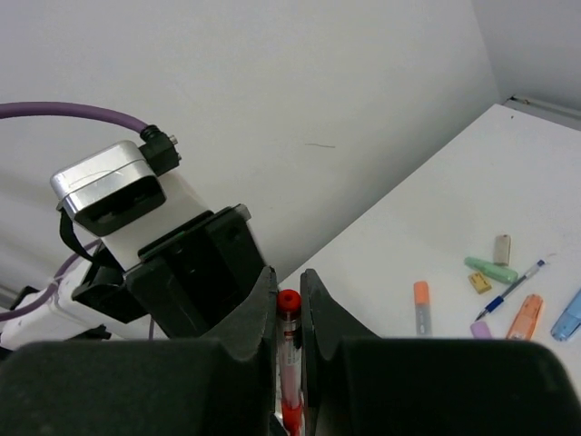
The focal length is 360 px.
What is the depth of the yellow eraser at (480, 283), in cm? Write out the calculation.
Physical size ≈ 3.5 cm
Endpoints: (471, 274), (487, 290)
Apparent size = √((487 - 471)² + (290 - 274)²) = 23 px
Distance from the camera = focal length · physical size / apparent size = 360 · 3.5 / 23 = 54.8 cm
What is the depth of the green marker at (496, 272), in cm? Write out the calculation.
Physical size ≈ 8.7 cm
Endpoints: (464, 261), (516, 279)
Apparent size = √((516 - 464)² + (279 - 261)²) = 55 px
Distance from the camera = focal length · physical size / apparent size = 360 · 8.7 / 55 = 56.9 cm
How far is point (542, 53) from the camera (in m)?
0.684
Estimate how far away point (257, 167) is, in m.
0.794
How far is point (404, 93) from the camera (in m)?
0.811
